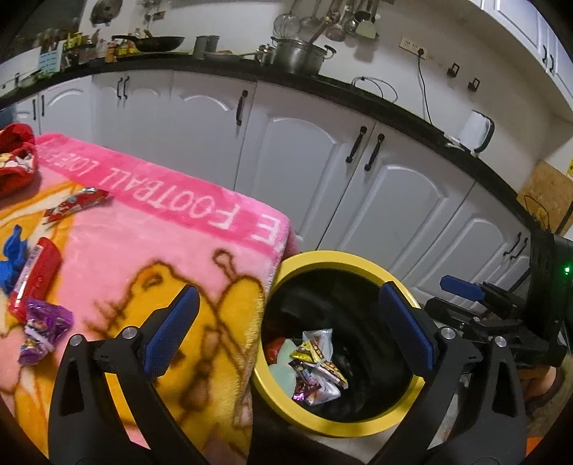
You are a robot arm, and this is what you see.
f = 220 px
The camera's distance to the pink blanket located at (150, 250) comes out to 19.1 centimetres.
In this image, the depth of the yellow-rimmed bin located at (344, 258) is roughly 33.9 centimetres.
Point (153, 132) has a depth from the camera of 82.2 centimetres.
By my estimate, point (171, 366) is 12.0 centimetres from the camera.
From the yellow-rimmed bin located at (344, 258) to point (245, 372) it is 23.8 centimetres.
For point (390, 248) versus point (245, 372), closer to the camera is point (245, 372).
The additional distance from the camera to point (267, 104), beyond point (293, 278), is 30.8 centimetres.
From the lens, point (220, 403) is about 11.3 centimetres away.
